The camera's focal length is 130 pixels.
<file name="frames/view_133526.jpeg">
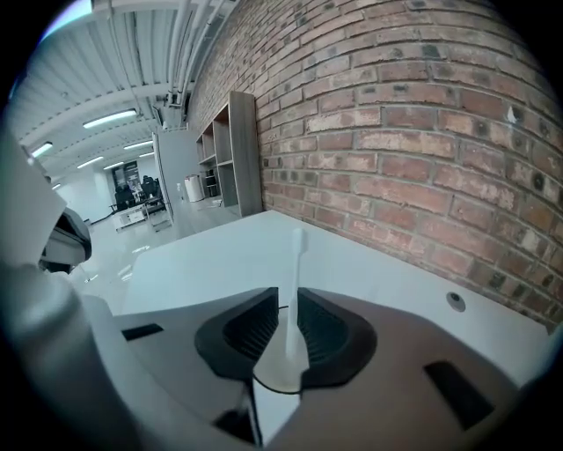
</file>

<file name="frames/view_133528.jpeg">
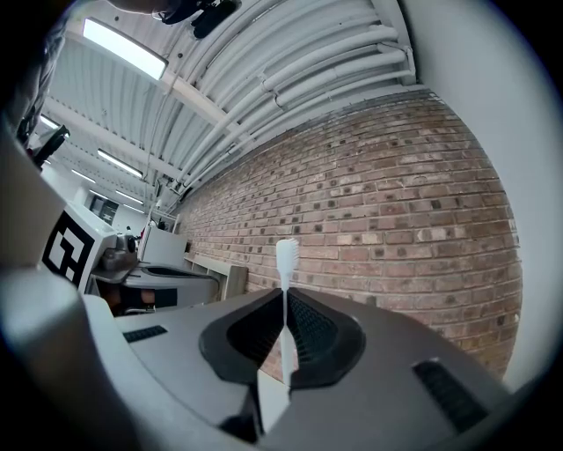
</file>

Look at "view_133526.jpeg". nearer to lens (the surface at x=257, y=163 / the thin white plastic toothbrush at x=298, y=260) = the thin white plastic toothbrush at x=298, y=260
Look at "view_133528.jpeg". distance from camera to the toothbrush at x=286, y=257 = 4 in
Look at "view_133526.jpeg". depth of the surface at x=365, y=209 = 13 in
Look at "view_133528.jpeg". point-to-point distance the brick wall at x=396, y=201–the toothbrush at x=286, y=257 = 22 in
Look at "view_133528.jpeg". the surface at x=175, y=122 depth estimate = 49 in
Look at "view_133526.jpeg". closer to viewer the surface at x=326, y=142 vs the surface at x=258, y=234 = the surface at x=326, y=142
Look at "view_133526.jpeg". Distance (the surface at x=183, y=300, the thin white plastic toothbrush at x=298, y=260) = 11 in
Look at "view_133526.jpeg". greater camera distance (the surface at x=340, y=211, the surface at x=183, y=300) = the surface at x=340, y=211
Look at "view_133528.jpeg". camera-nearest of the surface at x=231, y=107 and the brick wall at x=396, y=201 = the brick wall at x=396, y=201
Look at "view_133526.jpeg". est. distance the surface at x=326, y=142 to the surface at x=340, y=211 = 8 in
